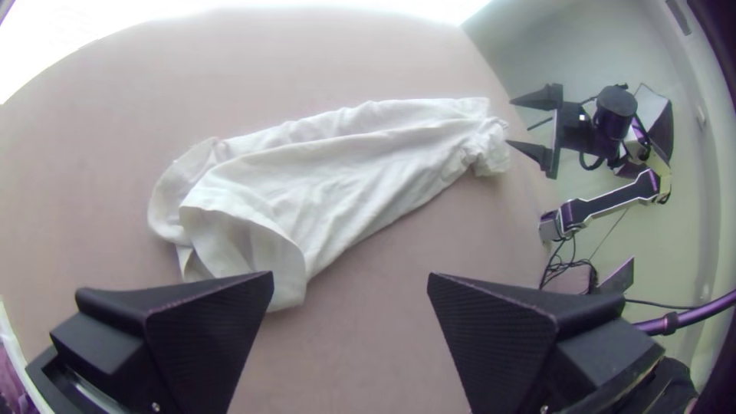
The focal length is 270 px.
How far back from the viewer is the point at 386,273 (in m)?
0.29

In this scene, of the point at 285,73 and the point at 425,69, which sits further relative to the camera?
the point at 425,69

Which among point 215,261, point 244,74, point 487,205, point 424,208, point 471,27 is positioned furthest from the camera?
point 471,27

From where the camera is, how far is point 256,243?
0.622 ft

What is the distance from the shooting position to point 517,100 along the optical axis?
0.35 meters

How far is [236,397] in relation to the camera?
0.584ft

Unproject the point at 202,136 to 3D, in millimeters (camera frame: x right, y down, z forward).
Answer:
(-144, -75, 224)

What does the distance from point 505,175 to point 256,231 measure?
539mm

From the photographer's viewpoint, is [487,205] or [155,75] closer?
[155,75]

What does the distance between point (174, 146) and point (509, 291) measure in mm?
270

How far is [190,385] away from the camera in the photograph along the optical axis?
50mm

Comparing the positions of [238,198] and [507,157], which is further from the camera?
[507,157]

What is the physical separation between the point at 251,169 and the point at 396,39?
0.42 m

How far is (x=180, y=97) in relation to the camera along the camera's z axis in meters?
0.22

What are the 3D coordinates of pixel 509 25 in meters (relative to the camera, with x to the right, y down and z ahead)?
(0.806, -0.940, 0.899)

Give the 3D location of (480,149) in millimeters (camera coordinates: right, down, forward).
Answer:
(214, -102, 387)

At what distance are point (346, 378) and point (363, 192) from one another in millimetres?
196

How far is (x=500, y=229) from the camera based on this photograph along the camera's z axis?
17.49 inches

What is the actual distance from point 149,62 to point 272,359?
346 mm

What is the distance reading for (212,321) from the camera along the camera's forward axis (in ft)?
0.21

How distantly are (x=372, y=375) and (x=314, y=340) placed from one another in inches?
3.29

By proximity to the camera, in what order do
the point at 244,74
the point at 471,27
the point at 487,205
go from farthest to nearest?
the point at 471,27 > the point at 487,205 > the point at 244,74

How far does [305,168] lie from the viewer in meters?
0.26
